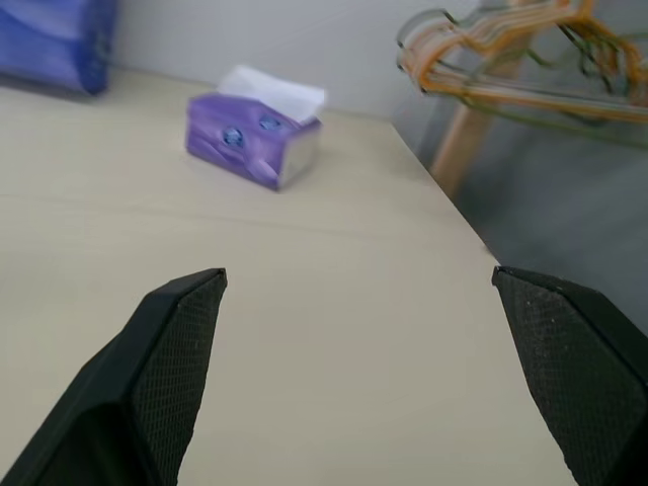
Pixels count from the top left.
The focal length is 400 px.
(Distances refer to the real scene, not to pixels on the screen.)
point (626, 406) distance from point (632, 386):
3 mm
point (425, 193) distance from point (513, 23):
211 mm
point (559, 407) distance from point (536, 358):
11 mm
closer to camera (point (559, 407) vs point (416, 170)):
point (559, 407)
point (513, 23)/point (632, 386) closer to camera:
point (632, 386)
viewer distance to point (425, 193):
530 mm
